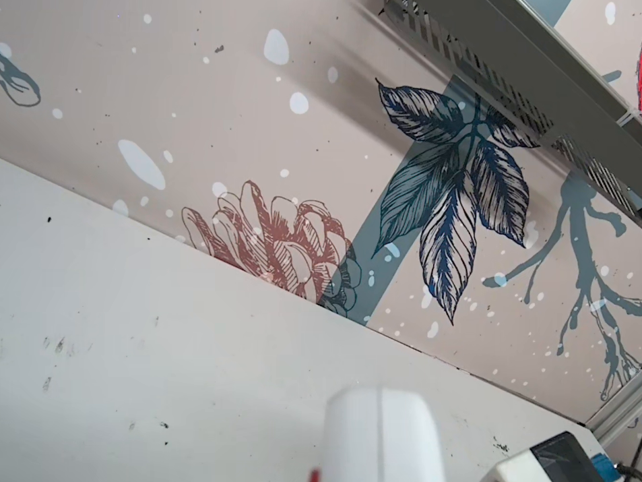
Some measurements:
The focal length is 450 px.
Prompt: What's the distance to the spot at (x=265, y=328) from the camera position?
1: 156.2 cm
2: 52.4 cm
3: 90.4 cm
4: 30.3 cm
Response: 2

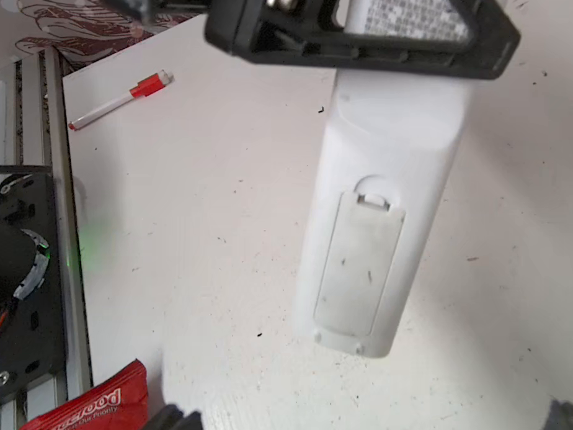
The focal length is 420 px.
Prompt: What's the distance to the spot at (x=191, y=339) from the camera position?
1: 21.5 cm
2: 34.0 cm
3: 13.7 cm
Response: 2

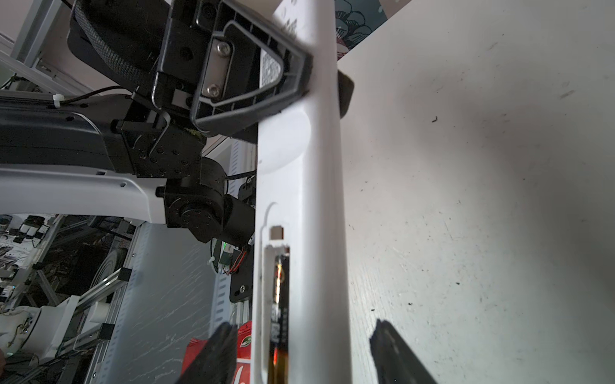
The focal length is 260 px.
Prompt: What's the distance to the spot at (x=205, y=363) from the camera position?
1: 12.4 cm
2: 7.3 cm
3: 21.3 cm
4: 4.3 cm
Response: 2

